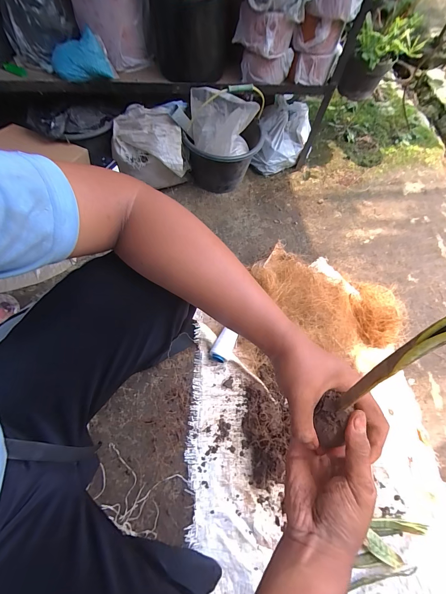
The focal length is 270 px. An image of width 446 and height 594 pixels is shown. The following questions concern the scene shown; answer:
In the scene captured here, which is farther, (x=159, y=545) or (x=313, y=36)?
(x=313, y=36)

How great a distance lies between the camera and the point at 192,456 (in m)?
0.722

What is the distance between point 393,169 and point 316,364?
53.58 inches

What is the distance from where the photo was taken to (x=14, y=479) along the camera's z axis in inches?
15.20

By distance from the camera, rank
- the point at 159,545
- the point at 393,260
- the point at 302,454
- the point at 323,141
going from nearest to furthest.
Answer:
the point at 302,454 < the point at 159,545 < the point at 393,260 < the point at 323,141

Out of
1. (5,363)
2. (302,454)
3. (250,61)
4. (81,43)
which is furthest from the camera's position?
(250,61)

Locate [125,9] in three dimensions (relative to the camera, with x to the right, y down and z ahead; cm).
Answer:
(-25.4, -74.8, 71.2)

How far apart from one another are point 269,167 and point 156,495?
1.207 m

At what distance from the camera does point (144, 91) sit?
32.57 inches

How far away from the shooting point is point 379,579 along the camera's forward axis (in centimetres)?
62.5

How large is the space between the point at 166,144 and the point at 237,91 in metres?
0.269

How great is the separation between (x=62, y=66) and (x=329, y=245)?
1008mm

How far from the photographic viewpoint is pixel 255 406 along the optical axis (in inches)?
30.36

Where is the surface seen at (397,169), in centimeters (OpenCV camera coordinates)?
(81.3, -59.6, 127.5)

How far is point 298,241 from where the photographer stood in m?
1.064

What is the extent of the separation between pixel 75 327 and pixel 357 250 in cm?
100.3

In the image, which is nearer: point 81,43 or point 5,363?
point 5,363

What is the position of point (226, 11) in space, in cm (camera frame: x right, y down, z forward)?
(0.8, -72.1, 69.1)

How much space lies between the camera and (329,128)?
53.84 inches

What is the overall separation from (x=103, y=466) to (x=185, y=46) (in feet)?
3.712

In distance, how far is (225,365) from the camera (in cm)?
82.1

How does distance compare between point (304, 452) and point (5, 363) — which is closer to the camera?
point (304, 452)

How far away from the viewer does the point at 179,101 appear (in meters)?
0.871
